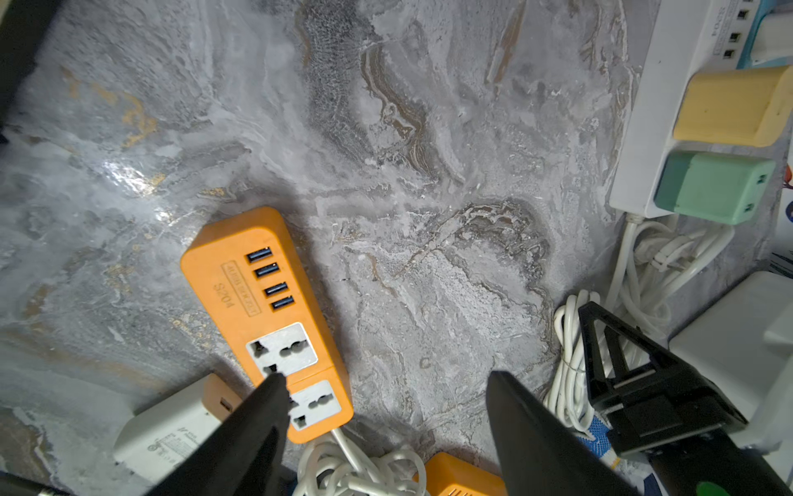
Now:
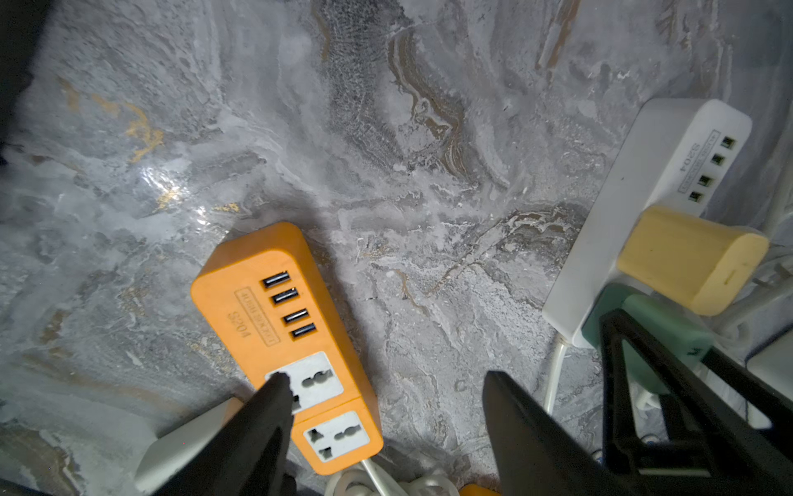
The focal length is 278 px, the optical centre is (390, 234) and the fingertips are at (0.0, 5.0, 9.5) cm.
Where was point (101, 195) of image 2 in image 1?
[94, 176]
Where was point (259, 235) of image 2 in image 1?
[243, 217]
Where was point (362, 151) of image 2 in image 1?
[337, 145]
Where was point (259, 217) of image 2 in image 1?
[243, 201]
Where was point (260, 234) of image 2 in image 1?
[244, 216]
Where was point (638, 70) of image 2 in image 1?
[567, 89]
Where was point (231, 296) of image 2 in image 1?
[218, 269]
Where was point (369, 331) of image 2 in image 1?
[342, 310]
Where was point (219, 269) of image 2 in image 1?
[207, 244]
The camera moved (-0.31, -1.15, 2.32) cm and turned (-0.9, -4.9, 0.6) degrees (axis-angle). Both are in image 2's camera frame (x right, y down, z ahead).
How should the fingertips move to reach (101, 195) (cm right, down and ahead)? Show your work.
In image 1: (94, 176)
Lens distortion: small
Without the rotation = (94, 176) rotated by (0.9, 4.9, -0.6) degrees = (139, 179)
Parallax in x = 139 - 101 = 38 px
Pixels from centre = 139 - 390 = -251 px
Depth = (focal length * move right - pixels from centre * move ahead) / parallax = (278 * (-0.31) - (-251) * 2.32) / 38 = (-86.18 - (-582.32)) / 38 = 496.14 / 38 = 13.1 cm
Right of the camera ~ -13.7 cm
Down from the camera ~ -1.7 cm
From the fingertips = (right, down, depth) - fingertips = (-13.7, -1.7, 13.1) - (0.0, 5.0, 9.5) = (-13.7, -6.7, 3.6) cm
Between the fingers? no
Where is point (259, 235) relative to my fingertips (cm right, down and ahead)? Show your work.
In image 1: (243, 217)
Lens distortion: small
Without the rotation = (243, 217) rotated by (0.9, 4.9, -0.6) degrees = (272, 215)
Parallax in y = 215 - 235 = -20 px
Pixels from centre = 215 - 234 = -19 px
Depth = (focal length * move down - pixels from centre * move ahead) / parallax = (278 * (-1.15) - (-19) * 2.32) / (-20) = (-319.7 - (-44.08)) / (-20) = -275.62 / (-20) = 13.8 cm
Right of the camera = (x - centre x) * depth / focal length = (259 - 390) * 13.8 / 278 = -6.5 cm
Down from the camera = (y - centre y) * depth / focal length = (235 - 234) * 13.8 / 278 = 0.0 cm
From the fingertips = (right, down, depth) - fingertips = (-6.5, 0.0, 13.8) - (0.0, 5.0, 9.5) = (-6.5, -5.0, 4.3) cm
Between the fingers? no
